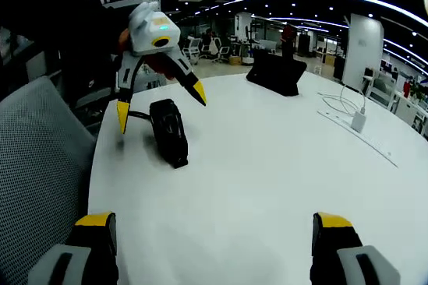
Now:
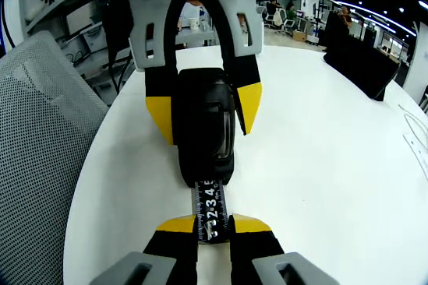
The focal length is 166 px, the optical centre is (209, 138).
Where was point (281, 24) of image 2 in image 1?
[217, 52]
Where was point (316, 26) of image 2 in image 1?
[250, 47]
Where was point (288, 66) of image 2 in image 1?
[219, 91]
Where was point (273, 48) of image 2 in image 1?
[207, 80]
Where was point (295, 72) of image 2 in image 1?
[224, 94]
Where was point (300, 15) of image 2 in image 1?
[234, 40]
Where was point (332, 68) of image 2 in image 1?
[253, 83]
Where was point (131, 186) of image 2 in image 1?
[135, 174]
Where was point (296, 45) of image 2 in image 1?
[233, 70]
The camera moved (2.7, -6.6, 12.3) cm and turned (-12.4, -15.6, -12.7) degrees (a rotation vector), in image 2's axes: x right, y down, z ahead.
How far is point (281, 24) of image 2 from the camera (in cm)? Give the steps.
Match in image 1: (217, 52)
Lens distortion: too large to triangulate
Depth by eye ~ 340.0 cm
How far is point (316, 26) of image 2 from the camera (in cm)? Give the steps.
Match in image 1: (250, 47)
Lens distortion: too large to triangulate
Depth by eye ~ 288.5 cm
